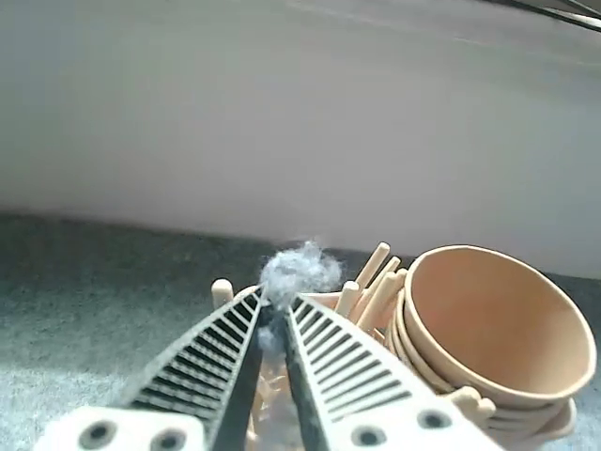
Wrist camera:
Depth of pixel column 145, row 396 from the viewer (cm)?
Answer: 8.6
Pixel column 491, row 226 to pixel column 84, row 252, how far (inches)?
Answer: 16.8
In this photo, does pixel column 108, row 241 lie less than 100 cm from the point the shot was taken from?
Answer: Yep
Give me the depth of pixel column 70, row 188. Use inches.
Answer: 17.0
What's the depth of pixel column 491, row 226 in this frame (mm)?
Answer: 466
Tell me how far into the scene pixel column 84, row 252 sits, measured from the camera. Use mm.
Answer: 420
